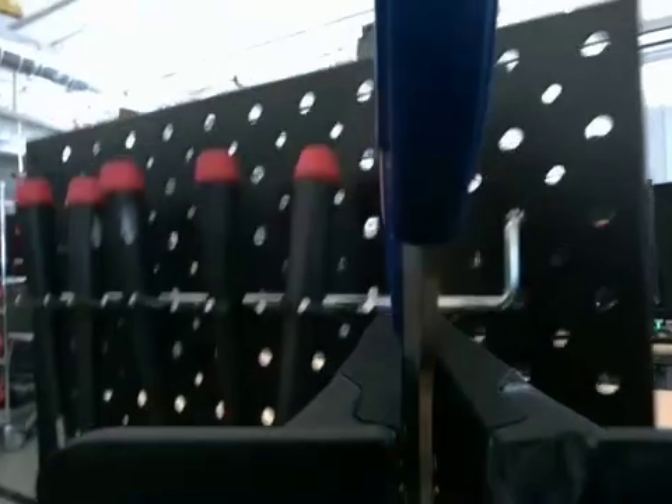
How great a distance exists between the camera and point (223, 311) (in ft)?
0.58

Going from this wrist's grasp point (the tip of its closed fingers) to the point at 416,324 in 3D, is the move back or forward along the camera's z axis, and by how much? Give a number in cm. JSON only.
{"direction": "back", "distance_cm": 2.9}

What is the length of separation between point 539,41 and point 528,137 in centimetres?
3.1

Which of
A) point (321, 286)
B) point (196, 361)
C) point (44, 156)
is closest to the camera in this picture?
point (321, 286)

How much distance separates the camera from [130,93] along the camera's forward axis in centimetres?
391.8

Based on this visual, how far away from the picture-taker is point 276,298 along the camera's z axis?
0.17 metres

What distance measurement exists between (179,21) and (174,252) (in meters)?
3.82

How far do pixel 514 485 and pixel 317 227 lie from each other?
0.12 meters

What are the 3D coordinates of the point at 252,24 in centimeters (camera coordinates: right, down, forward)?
(-62.8, -172.5, 340.9)

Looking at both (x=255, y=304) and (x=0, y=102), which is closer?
(x=255, y=304)

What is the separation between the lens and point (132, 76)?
3.84 metres

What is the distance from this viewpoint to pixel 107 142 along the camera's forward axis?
220 mm

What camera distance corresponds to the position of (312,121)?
169 millimetres

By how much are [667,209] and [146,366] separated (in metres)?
2.71

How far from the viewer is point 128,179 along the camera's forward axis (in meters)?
0.20

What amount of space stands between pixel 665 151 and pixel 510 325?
12.588 feet

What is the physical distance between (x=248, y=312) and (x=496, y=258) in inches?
3.81

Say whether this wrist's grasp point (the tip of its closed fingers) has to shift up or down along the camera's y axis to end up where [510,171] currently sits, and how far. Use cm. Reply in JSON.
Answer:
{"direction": "up", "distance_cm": 4.5}

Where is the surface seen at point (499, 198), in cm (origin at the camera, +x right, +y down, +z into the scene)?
(5.3, -1.7, 14.1)

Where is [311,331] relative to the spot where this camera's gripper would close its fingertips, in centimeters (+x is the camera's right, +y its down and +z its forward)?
(-2.5, 0.9, 5.2)

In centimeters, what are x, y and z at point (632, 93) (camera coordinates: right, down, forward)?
(8.6, -4.6, 12.5)

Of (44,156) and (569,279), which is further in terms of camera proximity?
(44,156)

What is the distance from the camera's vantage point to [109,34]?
137.97 inches

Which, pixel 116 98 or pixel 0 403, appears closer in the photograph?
pixel 0 403

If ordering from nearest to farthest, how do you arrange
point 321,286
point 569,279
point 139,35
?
point 569,279 < point 321,286 < point 139,35

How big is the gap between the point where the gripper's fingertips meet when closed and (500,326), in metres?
0.05

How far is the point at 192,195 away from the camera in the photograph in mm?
194
